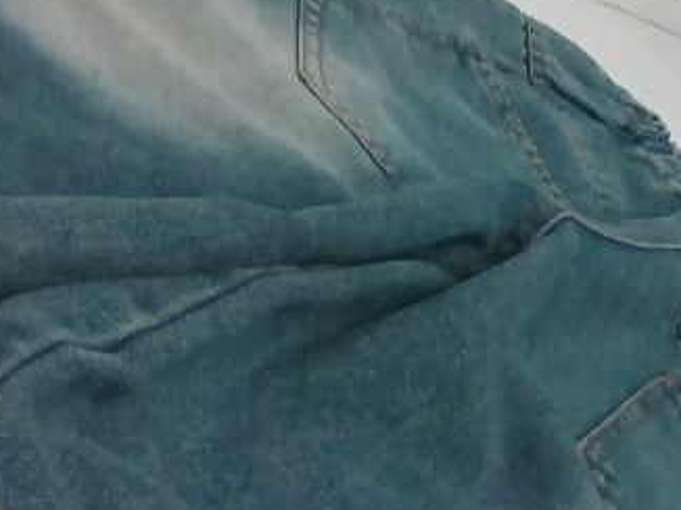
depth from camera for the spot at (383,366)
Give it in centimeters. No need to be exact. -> 33 cm, roughly.
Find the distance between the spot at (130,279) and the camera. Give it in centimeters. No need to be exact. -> Around 29 cm.
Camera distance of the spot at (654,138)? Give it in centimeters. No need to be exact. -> The camera is 61 cm from the spot at (654,138).
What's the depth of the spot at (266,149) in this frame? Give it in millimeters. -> I'd estimate 383 mm.
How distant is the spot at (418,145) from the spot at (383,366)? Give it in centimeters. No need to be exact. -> The distance is about 15 cm.
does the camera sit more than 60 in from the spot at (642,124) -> nope
